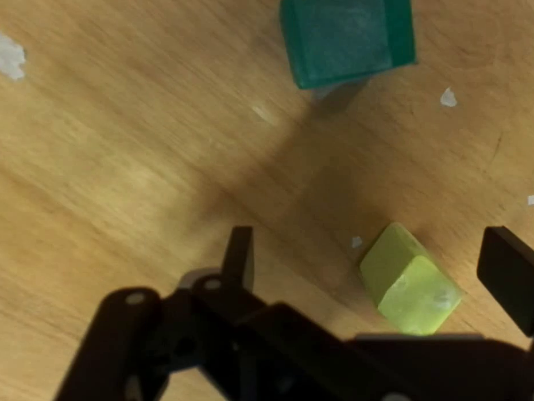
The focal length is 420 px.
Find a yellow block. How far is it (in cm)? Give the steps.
Pixel: (410, 282)
Edge pixels: (370, 247), (442, 323)
Span in pixels = sqrt((442 - 370)^2 + (323 - 247)^2) = 105 px
Physical span ≈ 4.2 cm
Distance = focal length * physical span / span in pixels = 420 * 4.2 / 105 = 16.8 cm
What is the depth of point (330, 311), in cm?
19.7
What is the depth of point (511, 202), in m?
0.187
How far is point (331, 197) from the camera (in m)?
0.180
